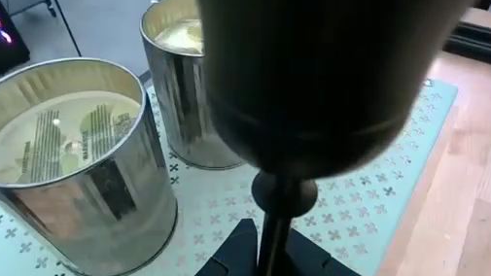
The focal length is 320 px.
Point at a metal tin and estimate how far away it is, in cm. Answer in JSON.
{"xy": [100, 210], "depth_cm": 12.5}
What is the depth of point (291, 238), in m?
0.086
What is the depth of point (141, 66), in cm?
180.5
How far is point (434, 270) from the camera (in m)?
0.306
